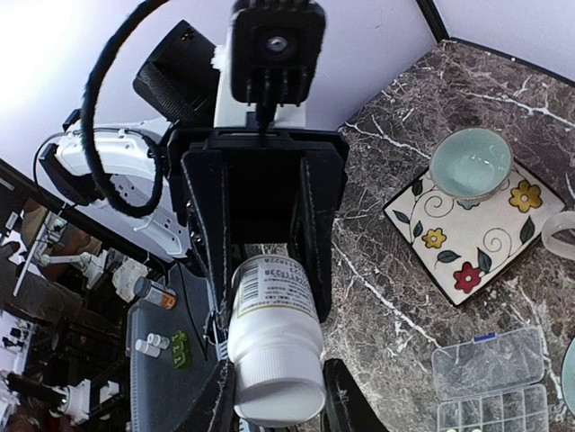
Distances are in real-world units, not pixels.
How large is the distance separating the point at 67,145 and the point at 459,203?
0.54 metres

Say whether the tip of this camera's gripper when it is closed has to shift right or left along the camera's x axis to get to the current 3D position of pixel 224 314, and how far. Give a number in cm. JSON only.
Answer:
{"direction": "left", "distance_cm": 2.1}

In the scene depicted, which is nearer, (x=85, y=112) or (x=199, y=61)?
(x=85, y=112)

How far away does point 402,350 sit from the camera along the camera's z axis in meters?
0.35

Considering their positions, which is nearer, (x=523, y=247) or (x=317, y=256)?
(x=317, y=256)

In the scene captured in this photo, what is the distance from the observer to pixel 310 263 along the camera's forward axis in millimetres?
129

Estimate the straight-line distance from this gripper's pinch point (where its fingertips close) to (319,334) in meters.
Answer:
0.02

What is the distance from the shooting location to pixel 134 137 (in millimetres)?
296

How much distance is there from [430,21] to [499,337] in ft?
2.38

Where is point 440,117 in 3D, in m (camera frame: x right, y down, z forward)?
(0.304, -0.186, 0.504)

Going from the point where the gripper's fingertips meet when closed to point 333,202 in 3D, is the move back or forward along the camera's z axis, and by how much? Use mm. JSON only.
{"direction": "forward", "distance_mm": 44}

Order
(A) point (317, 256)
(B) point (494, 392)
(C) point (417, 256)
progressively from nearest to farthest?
1. (A) point (317, 256)
2. (B) point (494, 392)
3. (C) point (417, 256)

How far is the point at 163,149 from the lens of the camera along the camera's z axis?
27.6 centimetres

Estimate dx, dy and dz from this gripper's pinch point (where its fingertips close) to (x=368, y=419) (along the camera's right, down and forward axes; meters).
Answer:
(0.020, -0.005, -0.035)

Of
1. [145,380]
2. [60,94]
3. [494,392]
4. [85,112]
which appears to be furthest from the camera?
[145,380]

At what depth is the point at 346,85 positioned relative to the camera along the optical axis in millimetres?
687

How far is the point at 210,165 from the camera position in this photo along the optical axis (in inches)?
5.43

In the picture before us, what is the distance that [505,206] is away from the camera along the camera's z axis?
1.123 feet

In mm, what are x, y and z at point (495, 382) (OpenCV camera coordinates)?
(247, 189, 256)

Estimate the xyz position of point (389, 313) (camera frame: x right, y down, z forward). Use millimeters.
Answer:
(154, 135, 396)

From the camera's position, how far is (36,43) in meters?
0.43

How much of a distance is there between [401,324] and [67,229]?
3.124ft

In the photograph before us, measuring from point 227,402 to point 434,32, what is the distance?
0.87 metres

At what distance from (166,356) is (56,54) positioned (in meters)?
0.73

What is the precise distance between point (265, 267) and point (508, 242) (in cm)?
35.9

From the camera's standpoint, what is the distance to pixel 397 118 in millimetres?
580

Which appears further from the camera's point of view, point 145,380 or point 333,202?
point 145,380
